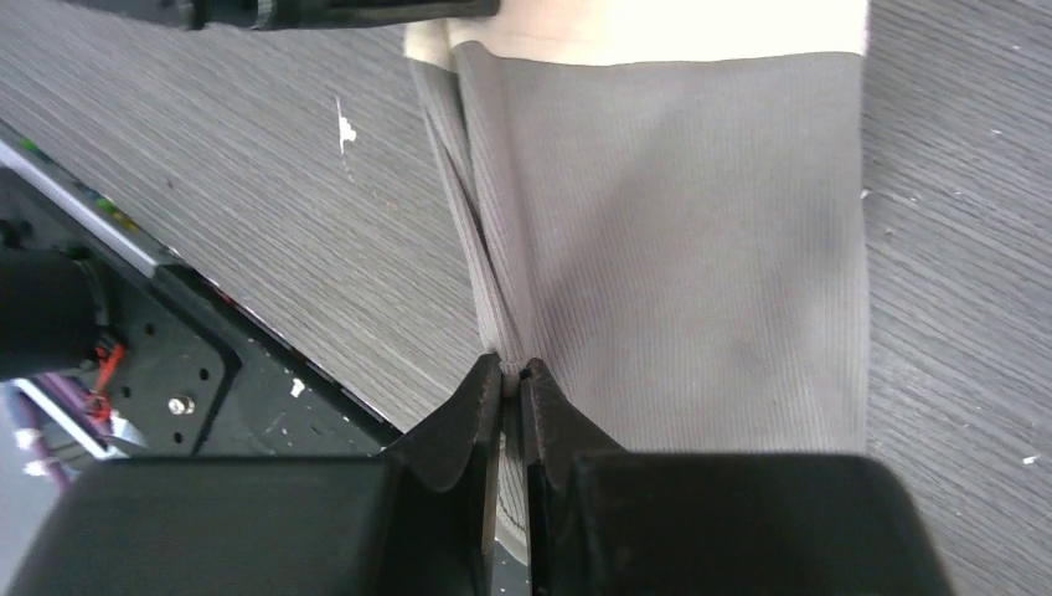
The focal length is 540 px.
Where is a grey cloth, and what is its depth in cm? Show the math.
Pixel: (651, 180)
Opposite edges: (464, 247), (864, 247)
Apparent size = 864 - 464 = 400 px
Physical size ≈ 12.5 cm
Distance from the camera = focal length × physical size / apparent size = 540 × 12.5 / 400 = 16.9 cm
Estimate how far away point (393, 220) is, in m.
0.226
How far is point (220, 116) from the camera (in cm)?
25.0
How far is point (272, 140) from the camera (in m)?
0.242
